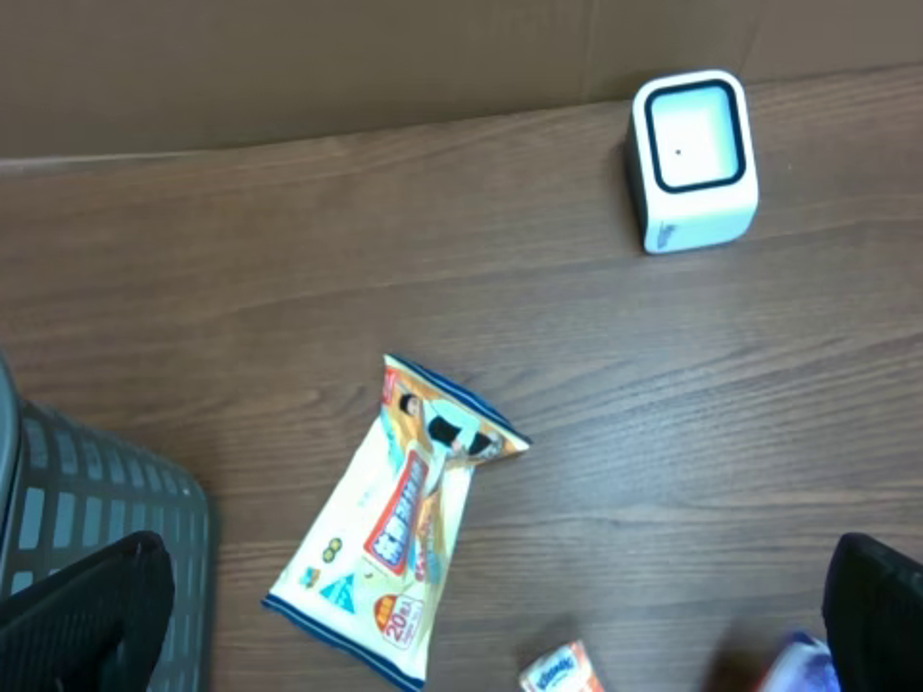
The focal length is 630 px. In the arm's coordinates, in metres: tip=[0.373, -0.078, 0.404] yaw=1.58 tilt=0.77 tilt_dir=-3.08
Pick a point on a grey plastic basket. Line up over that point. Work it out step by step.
Grey plastic basket: pixel (8, 491)
Where the gripper would land: (511, 551)
Gap right in the picture ≈ -0.199 m
Gap up in the picture ≈ 0.021 m
Picture right, in the arm's axes = (cos(yaw), sin(yaw)) = (cos(1.58), sin(1.58)) = (-0.009, 1.000)
Picture up, in the arm's axes = (-sin(yaw), cos(yaw)) = (-1.000, -0.009)
Move = gap right × picture right + gap up × picture up = -0.199 × (-0.009, 1.000) + 0.021 × (-1.000, -0.009) = (-0.019, -0.199) m
New position = tip + move = (0.373, -0.078) + (-0.019, -0.199) = (0.354, -0.277) m
Length of the move = √((-0.019)² + (-0.199)²) = 0.200 m
Lined up before the move (within 0.02 m)? 0.200 ≥ 0.02, so no
